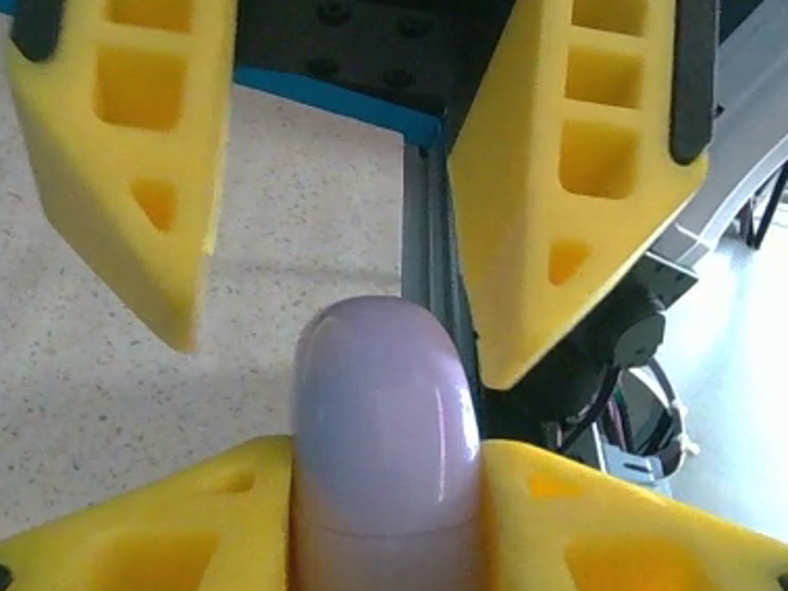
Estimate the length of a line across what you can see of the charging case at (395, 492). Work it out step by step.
Actual size: about 1.8 cm
Edges: (295, 494), (480, 491)
Size in the image = sqrt((480 - 295)^2 + (494 - 491)^2) = 185 px
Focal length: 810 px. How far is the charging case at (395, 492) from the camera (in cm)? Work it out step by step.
Distance = focal length * actual size / size in the image = 810 * 1.8 / 185 = 7.9 cm
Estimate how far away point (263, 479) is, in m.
0.079
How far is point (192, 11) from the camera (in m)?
0.104
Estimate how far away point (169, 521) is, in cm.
7.0
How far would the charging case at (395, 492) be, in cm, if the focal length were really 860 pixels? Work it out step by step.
Distance = focal length * actual size / size in the image = 860 * 1.8 / 185 = 8.4 cm
